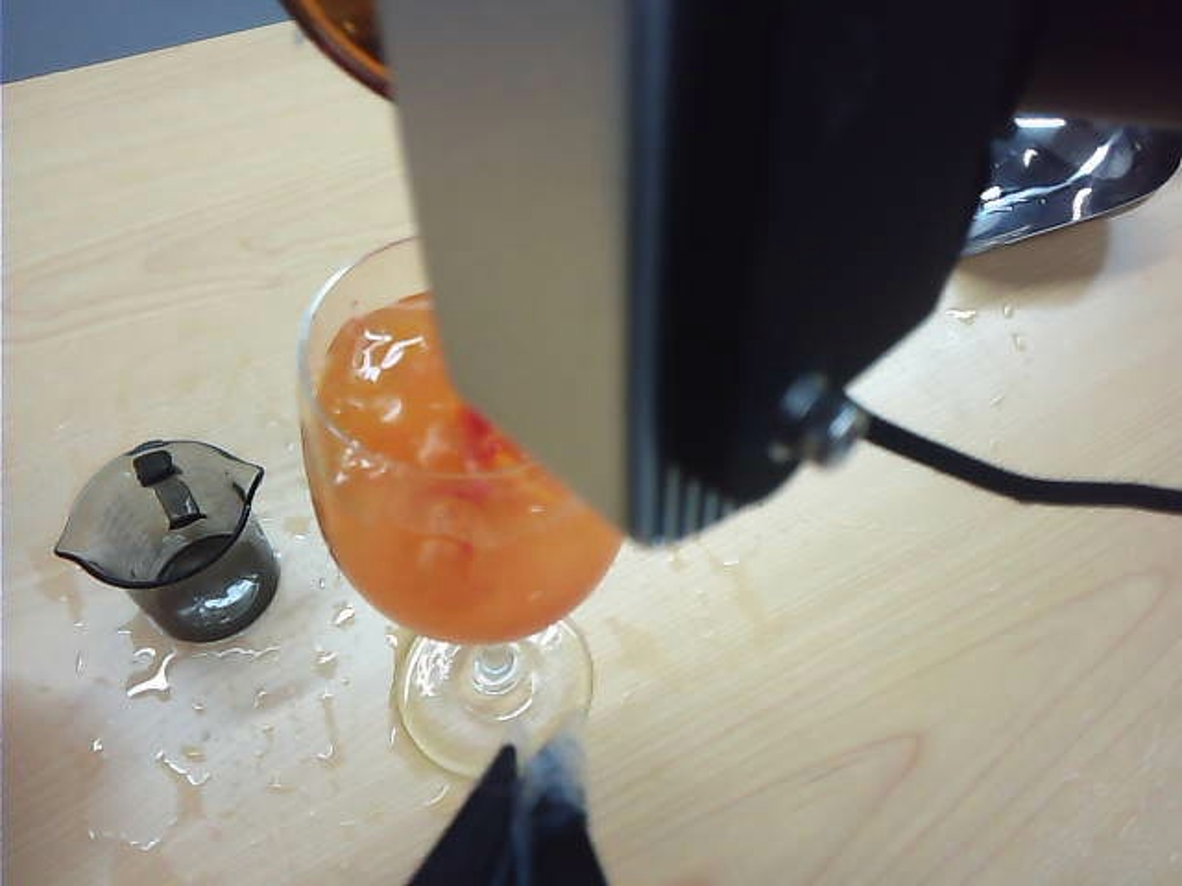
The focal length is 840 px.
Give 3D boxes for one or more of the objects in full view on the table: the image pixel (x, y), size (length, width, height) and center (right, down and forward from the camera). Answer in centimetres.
small grey measuring cup: [170, 525]; [5.9, 5.7, 6.2]; [-15.1, 3.9, 31.9] cm

